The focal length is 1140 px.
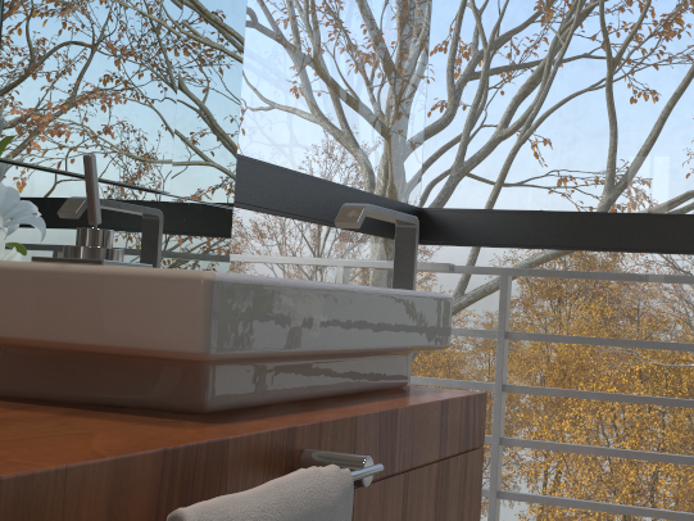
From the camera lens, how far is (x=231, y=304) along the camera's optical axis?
114cm

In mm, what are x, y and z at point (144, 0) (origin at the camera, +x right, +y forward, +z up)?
(-293, 1651, 377)

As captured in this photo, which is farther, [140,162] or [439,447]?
[140,162]

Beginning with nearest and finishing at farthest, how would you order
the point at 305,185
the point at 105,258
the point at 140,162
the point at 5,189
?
the point at 105,258 → the point at 5,189 → the point at 140,162 → the point at 305,185

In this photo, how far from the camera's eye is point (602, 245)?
267 cm

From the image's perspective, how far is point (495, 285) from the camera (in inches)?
593

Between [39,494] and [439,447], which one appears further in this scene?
[439,447]

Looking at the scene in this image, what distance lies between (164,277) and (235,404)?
8.0 inches

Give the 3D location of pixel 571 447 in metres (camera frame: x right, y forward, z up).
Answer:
(1.36, 6.86, -1.13)

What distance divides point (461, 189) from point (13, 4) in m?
3.99

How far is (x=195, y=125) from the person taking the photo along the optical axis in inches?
71.9

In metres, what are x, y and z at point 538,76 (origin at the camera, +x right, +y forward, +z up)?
(2.81, 16.58, 2.70)

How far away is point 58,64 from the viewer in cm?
148

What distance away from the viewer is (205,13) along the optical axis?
72.5 inches

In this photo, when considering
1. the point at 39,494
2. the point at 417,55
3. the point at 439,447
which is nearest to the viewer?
the point at 39,494

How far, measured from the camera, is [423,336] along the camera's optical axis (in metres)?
1.66

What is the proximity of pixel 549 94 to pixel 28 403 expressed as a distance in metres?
4.15

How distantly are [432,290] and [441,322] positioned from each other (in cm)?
360

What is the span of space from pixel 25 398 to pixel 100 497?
1.44 feet

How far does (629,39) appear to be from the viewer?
14.0m

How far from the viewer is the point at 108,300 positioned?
1.15 metres

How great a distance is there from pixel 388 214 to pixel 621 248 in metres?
0.99

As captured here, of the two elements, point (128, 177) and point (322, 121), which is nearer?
point (128, 177)
